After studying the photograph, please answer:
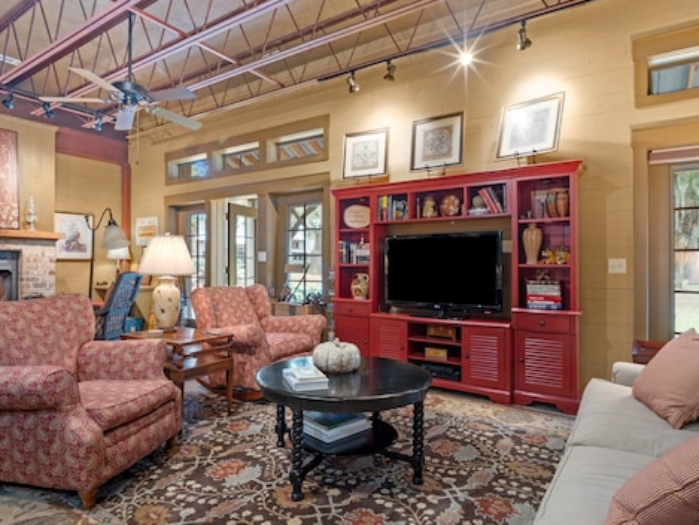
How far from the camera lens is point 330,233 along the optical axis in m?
5.32

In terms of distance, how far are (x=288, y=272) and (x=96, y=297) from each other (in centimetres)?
333

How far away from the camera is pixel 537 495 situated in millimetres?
2240

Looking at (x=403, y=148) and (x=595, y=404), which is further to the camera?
(x=403, y=148)

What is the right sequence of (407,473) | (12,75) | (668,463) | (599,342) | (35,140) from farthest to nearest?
(35,140), (12,75), (599,342), (407,473), (668,463)

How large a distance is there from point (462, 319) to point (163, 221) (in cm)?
493

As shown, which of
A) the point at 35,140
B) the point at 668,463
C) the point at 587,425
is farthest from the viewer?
the point at 35,140

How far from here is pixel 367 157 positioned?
4889mm

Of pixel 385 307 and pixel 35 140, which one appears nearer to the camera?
pixel 385 307

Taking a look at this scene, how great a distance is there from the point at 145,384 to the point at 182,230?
480 cm

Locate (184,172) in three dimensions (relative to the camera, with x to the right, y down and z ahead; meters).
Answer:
(-2.56, -1.39, 6.92)

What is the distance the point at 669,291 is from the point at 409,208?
2.22 m

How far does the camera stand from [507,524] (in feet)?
6.58

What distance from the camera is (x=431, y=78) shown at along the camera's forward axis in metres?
4.60

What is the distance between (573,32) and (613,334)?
255 centimetres

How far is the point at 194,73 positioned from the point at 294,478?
519 centimetres

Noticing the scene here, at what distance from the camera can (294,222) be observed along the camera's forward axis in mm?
5828

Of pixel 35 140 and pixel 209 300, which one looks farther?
pixel 35 140

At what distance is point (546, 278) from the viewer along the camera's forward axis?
12.8 feet

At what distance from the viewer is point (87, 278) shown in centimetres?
681

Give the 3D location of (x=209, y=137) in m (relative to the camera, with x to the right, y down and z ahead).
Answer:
(-2.00, -1.77, 6.41)

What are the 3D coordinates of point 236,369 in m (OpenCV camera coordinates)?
(-0.95, 0.89, 3.76)

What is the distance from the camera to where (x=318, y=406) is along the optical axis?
2.13 m
